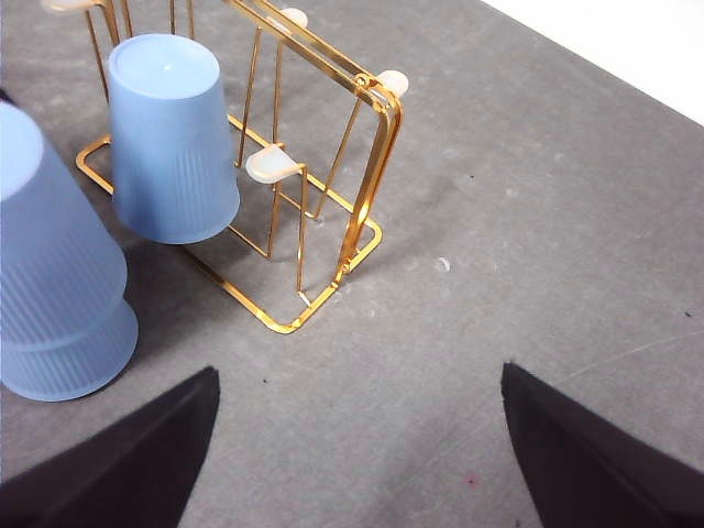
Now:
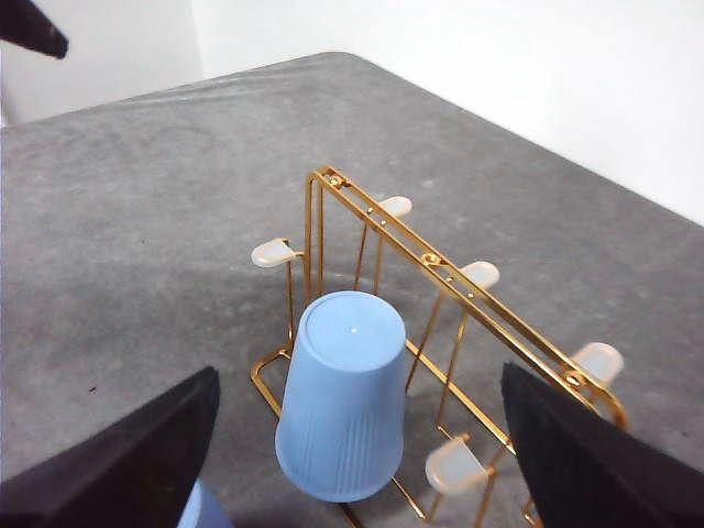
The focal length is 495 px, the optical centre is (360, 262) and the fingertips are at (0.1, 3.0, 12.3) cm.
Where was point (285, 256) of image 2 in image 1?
[82, 5]
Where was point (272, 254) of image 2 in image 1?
[65, 1]
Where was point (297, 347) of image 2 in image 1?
[110, 83]
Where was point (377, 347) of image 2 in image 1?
[193, 79]
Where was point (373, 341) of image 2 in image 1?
[188, 75]
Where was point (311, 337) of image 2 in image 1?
[123, 72]
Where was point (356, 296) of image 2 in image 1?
[168, 39]
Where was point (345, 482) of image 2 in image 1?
[187, 220]
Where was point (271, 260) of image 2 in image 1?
[65, 7]
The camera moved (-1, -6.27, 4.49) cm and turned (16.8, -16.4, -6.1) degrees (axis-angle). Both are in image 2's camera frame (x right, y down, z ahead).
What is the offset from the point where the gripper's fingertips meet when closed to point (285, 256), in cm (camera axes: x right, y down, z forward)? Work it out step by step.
In image 1: (82, 5)
Lens distortion: small
Without the rotation = (82, 5) rotated by (-16.8, 16.4, 6.1) degrees = (280, 169)
Disparity in y = 169 - 256 = -87 px
Pixels from centre = 169 - 262 = -93 px
Depth = (focal length * move down - pixels from centre * move ahead) / disparity = (495 * (-6.27) - (-93) * 4.49) / (-87) = (-3103.65 - (-417.57)) / (-87) = -2686.08 / (-87) = 30.9 cm
Right of the camera = (x - centre x) * depth / focal length = (285 - 360) * 30.9 / 495 = -4.7 cm
Down from the camera = (y - centre y) * depth / focal length = (256 - 262) * 30.9 / 495 = -0.4 cm
Offset = (right, down, depth) - fingertips = (-4.7, -0.4, 30.9) - (0.1, 3.0, 12.3) = (-4.8, -3.4, 18.6) cm
Would closing now pinch that exact spot? no
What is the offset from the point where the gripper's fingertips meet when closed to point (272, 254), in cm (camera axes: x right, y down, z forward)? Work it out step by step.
In image 1: (65, 1)
Lens distortion: small
Without the rotation = (65, 1) rotated by (-16.8, 16.4, 6.1) degrees = (268, 166)
Disparity in y = 166 - 254 = -88 px
Pixels from centre = 166 - 262 = -96 px
Depth = (focal length * move down - pixels from centre * move ahead) / disparity = (495 * (-6.27) - (-96) * 4.49) / (-88) = (-3103.65 - (-431.04)) / (-88) = -2672.61 / (-88) = 30.4 cm
Right of the camera = (x - centre x) * depth / focal length = (272 - 360) * 30.4 / 495 = -5.4 cm
Down from the camera = (y - centre y) * depth / focal length = (254 - 262) * 30.4 / 495 = -0.5 cm
Offset = (right, down, depth) - fingertips = (-5.4, -0.5, 30.4) - (0.1, 3.0, 12.3) = (-5.5, -3.5, 18.1) cm
Would closing now pinch that exact spot? no
